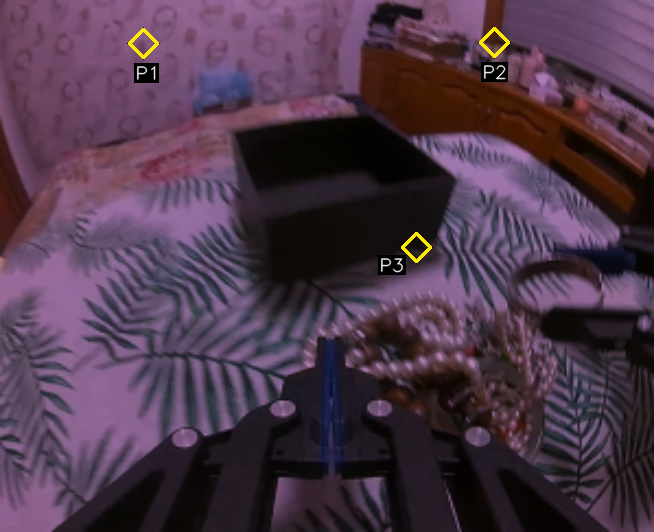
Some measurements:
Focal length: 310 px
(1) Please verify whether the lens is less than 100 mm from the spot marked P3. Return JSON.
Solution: {"estimate": false}
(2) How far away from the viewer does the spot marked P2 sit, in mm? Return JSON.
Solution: {"estimate_mm": 1323}
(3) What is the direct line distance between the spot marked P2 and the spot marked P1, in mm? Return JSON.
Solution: {"estimate_mm": 2073}
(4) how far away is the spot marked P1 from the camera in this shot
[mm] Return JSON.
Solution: {"estimate_mm": 1232}
